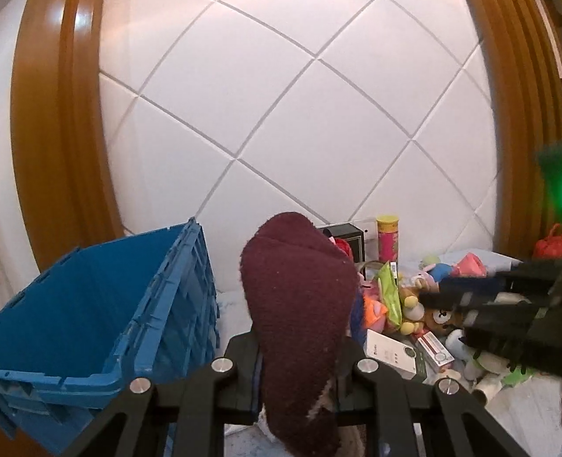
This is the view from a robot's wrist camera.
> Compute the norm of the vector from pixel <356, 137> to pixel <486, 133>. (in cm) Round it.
60
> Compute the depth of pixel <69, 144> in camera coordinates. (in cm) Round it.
64
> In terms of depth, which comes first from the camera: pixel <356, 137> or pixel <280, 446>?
pixel <280, 446>
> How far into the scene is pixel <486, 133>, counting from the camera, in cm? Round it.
82
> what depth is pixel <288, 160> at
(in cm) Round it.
84
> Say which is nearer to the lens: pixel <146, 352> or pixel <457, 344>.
pixel <146, 352>
